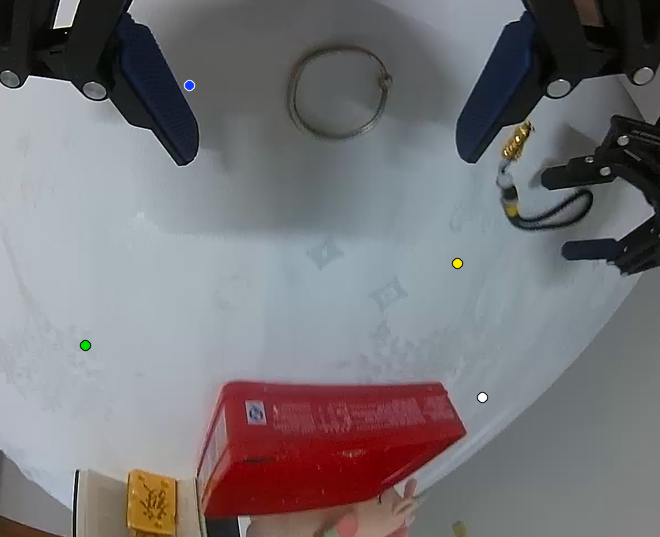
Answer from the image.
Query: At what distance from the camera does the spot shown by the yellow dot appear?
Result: 24 centimetres
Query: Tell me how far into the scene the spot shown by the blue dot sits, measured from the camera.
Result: 12 centimetres
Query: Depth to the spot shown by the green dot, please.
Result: 20 centimetres
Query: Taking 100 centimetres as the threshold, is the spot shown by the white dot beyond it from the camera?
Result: no
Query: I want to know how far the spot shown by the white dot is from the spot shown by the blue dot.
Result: 51 centimetres
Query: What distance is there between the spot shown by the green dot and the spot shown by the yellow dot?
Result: 28 centimetres
